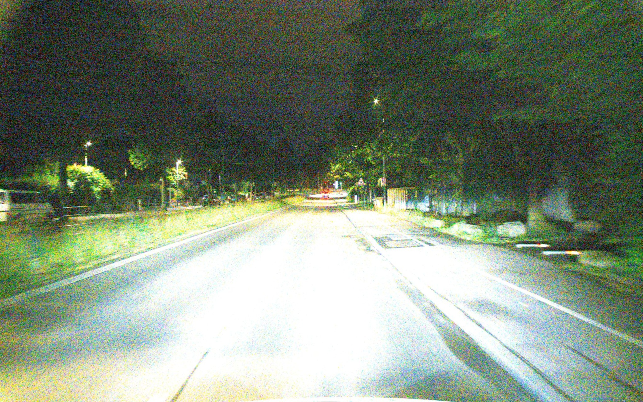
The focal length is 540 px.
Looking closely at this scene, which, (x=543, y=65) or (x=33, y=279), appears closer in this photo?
(x=543, y=65)

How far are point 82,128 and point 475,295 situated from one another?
104ft

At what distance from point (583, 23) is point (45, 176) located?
4894 cm

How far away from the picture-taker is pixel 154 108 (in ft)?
156

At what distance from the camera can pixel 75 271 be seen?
981 cm

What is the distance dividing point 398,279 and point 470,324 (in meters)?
3.76

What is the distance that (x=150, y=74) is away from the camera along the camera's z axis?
4748cm

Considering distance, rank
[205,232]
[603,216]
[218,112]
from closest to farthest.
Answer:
[603,216] < [205,232] < [218,112]

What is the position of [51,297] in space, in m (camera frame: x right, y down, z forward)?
(-4.01, 1.38, 7.87)

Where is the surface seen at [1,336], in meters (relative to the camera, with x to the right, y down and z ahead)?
(-3.43, 1.40, 5.70)

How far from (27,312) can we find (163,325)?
6.57ft

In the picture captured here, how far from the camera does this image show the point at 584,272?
30.8 feet

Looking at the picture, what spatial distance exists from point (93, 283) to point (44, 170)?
142 feet

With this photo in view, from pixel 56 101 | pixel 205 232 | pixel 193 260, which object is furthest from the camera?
pixel 56 101

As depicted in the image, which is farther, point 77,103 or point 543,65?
point 77,103

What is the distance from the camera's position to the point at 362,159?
173 ft

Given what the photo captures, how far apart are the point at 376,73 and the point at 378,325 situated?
13717 mm

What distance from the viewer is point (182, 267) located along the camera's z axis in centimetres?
1122

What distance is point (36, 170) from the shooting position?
47156 millimetres

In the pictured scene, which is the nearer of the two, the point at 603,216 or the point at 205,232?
the point at 603,216

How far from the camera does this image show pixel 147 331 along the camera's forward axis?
6.04 meters

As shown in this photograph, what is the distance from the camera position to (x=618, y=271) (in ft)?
29.6

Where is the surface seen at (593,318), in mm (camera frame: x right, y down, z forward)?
(3048, 1316, 6187)
